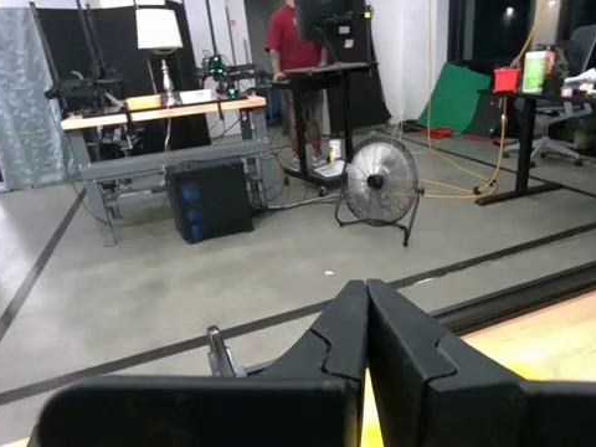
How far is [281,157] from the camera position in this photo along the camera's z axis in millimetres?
3639

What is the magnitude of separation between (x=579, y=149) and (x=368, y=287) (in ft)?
13.528

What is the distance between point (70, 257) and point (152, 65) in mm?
1351

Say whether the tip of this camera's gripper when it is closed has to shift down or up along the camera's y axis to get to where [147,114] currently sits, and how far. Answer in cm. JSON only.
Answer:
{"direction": "up", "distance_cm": 63.1}

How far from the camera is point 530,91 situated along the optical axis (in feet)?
7.150

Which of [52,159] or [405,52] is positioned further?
[405,52]

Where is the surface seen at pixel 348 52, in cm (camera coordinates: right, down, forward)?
(40.2, -135.4, 317.6)

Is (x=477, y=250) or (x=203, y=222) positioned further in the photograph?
(x=203, y=222)

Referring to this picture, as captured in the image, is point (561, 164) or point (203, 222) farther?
point (561, 164)

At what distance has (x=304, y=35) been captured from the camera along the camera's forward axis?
2.949 m

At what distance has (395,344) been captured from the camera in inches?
2.84

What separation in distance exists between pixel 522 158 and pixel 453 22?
244.8 centimetres

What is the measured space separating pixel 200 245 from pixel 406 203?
1289 mm

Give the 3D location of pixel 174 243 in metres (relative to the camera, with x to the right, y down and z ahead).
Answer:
(-0.784, 0.132, 2.623)

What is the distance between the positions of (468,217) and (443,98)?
249.9cm

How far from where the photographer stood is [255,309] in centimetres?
185.8

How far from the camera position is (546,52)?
2119mm

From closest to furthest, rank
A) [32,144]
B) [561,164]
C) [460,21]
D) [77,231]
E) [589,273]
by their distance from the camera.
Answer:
1. [589,273]
2. [77,231]
3. [561,164]
4. [32,144]
5. [460,21]

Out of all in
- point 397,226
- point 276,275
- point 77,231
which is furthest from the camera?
point 77,231

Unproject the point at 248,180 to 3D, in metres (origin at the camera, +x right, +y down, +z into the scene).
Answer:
(-0.341, -0.301, 2.871)

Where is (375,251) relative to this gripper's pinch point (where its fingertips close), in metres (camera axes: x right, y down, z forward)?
(0.419, 0.137, 2.122)

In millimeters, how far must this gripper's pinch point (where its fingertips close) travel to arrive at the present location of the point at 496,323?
299

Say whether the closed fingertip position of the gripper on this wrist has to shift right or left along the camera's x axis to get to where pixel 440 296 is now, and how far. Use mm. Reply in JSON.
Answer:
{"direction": "right", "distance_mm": 621}

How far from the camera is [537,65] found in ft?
7.006

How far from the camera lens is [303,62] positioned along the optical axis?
3.145 meters

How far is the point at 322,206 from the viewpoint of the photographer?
9.715ft

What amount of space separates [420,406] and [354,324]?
20mm
